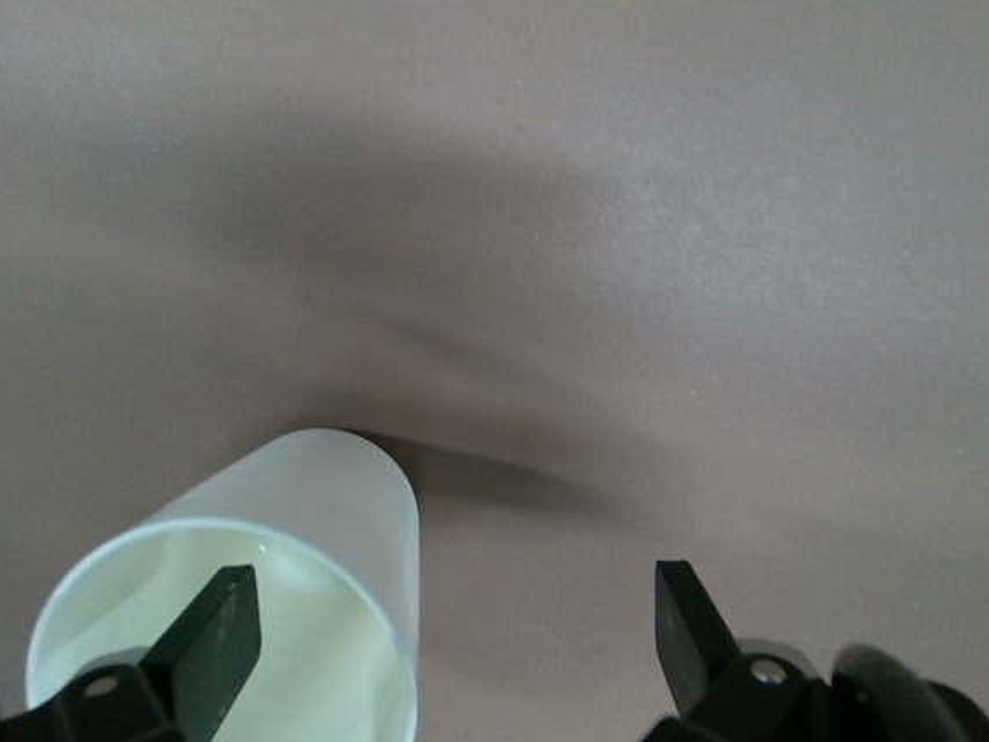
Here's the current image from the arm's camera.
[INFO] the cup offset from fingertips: left: 0.028 m, up: 0.024 m, back: 0.021 m
